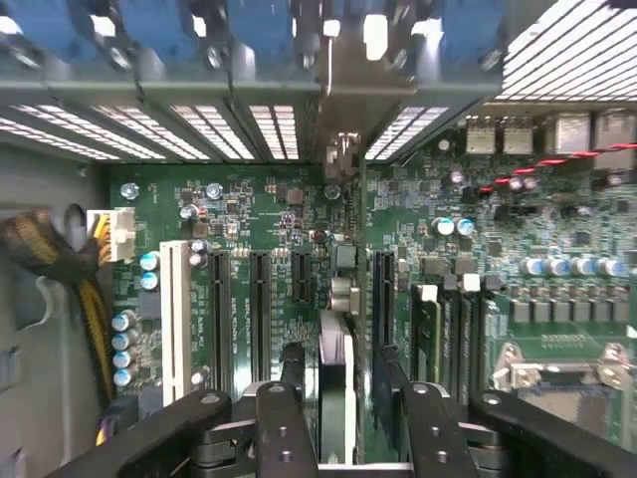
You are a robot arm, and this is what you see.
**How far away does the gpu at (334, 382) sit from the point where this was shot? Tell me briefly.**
Looks like 0.126 meters.

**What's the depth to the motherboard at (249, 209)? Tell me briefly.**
Somewhere near 0.195 meters.

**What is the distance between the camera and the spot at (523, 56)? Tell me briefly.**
About 0.117 meters from the camera.

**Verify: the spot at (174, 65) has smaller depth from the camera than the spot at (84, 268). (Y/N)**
Y

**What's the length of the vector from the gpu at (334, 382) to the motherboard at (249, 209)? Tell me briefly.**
Looks like 0.101 meters.

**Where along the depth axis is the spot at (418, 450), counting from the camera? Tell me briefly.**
Roughly 0.078 meters from the viewpoint.

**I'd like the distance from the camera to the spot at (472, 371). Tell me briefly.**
Somewhere near 0.199 meters.

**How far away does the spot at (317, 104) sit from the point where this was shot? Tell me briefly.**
0.100 meters or so.

